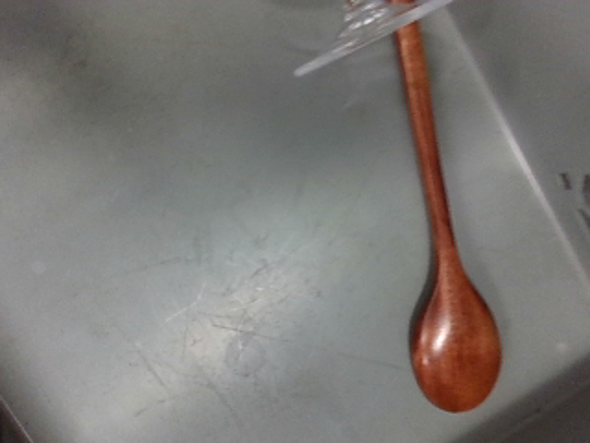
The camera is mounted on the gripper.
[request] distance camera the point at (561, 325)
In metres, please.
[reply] 0.270
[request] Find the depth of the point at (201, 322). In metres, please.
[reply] 0.247
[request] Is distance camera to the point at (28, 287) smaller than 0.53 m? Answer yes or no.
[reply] yes
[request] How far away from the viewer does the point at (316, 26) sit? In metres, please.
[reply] 0.246
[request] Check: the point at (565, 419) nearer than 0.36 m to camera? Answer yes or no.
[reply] yes
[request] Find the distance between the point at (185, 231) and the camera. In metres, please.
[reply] 0.244
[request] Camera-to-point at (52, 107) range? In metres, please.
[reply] 0.234
